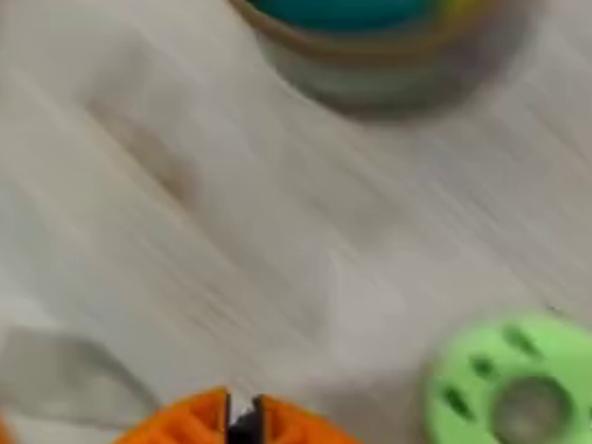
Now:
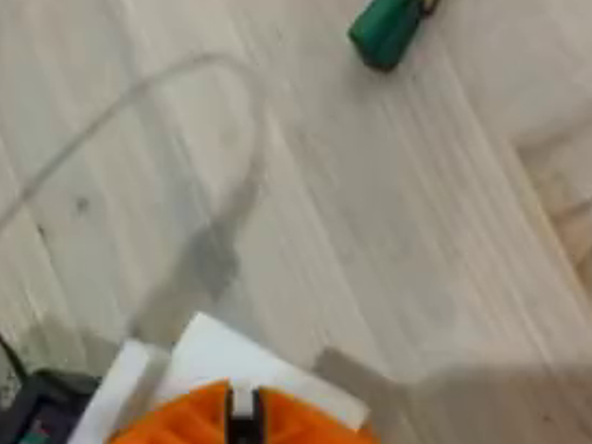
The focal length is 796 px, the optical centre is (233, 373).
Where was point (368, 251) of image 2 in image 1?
[4, 232]
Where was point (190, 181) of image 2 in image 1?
out of view
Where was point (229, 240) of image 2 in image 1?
out of view
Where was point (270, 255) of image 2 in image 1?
out of view
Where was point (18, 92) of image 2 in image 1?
out of view
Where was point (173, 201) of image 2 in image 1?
out of view
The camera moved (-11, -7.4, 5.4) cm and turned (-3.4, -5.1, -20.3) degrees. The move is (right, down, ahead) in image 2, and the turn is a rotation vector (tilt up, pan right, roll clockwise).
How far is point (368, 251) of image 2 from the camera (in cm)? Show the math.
Same point in image 1: (4, 232)
Lens distortion: small
Without the rotation = (4, 232) rotated by (3.4, 5.1, 20.3) degrees = (145, 128)
Disparity in x = 145 − 368 = -223 px
Pixels from centre = 145 − 233 = -88 px
Depth = (focal length × move right − pixels from centre × move ahead) / disparity = (796 × (-11) − (-88) × 5.4) / (-223) = (-8756 − (-475.2)) / (-223) = -8280.8 / (-223) = 37.1 cm
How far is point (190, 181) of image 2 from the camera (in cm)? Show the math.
Same point in image 1: out of view, so can't triangulate
Depth by eye ≈ 39.9 cm
